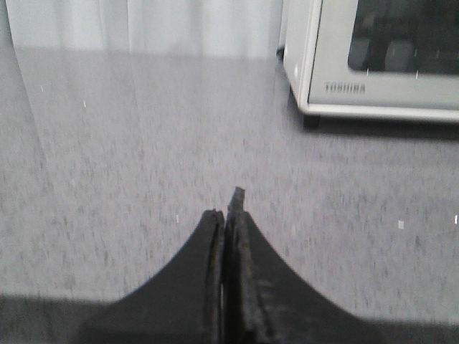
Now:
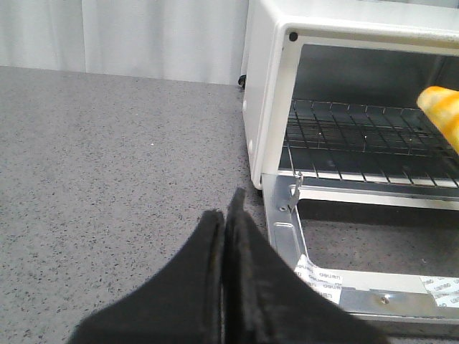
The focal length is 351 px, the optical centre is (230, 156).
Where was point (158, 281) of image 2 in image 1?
on the gripper
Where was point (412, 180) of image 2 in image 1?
out of view
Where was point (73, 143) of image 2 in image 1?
[119, 94]
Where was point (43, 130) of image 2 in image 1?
[91, 85]
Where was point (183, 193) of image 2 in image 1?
[228, 125]
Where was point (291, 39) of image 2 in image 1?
out of view
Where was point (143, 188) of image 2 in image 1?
[187, 122]
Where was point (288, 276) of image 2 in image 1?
on the gripper
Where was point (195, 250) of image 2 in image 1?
on the gripper
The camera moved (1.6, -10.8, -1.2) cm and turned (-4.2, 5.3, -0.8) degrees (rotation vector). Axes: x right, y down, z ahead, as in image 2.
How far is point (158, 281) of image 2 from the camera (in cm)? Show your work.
In image 1: it moves with the camera, so can't triangulate
Depth by eye ≈ 7.3 cm
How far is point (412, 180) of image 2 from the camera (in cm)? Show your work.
In image 1: out of view, so can't triangulate
Depth by eye ≈ 40.5 cm
